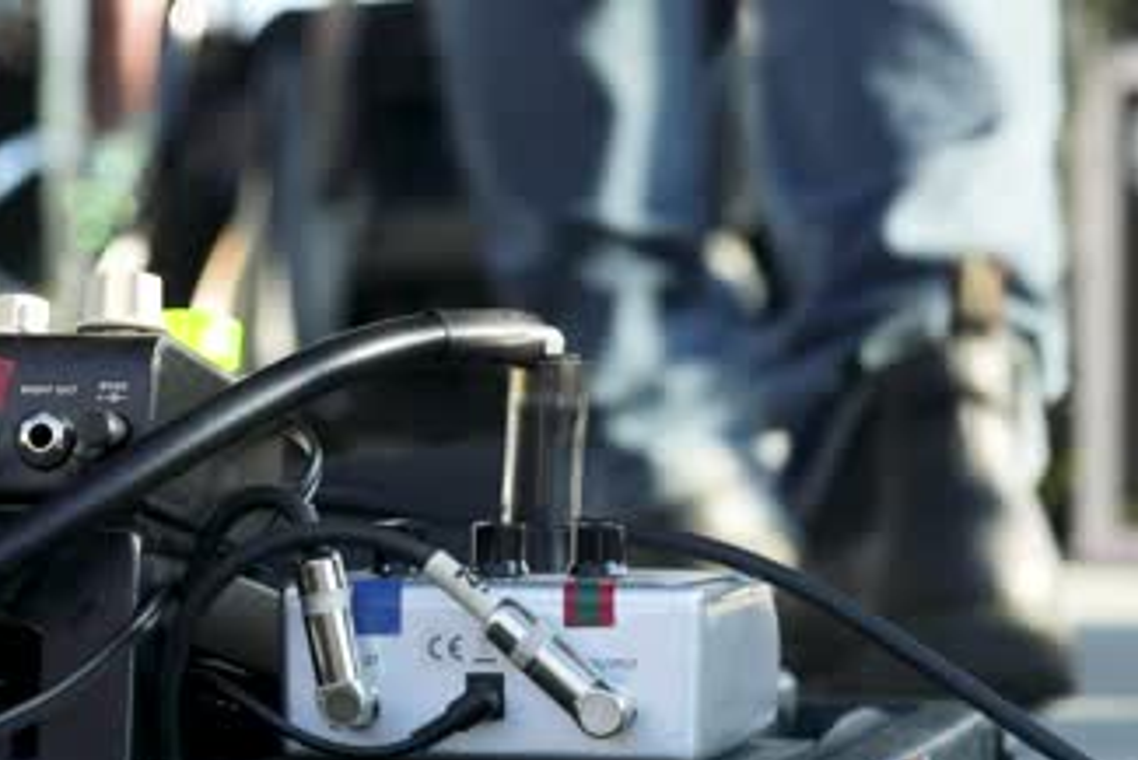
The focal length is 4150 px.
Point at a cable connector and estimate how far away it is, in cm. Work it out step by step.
Pixel: (537, 649)
Endpoints: (428, 558), (625, 730)
Apparent size = sqrt((625 - 428)^2 + (730 - 558)^2) = 262 px
Real size ≈ 6.1 cm
Depth = focal length * real size / apparent size = 4150 * 6.1 / 262 = 96.6 cm
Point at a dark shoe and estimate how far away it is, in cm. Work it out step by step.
Pixel: (933, 530)
Endpoints: (929, 348), (936, 695)
Apparent size = sqrt((936 - 929)^2 + (695 - 348)^2) = 347 px
Real size ≈ 14.2 cm
Depth = focal length * real size / apparent size = 4150 * 14.2 / 347 = 169.8 cm
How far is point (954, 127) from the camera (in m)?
1.742
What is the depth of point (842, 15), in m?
1.739
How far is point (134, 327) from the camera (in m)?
1.042
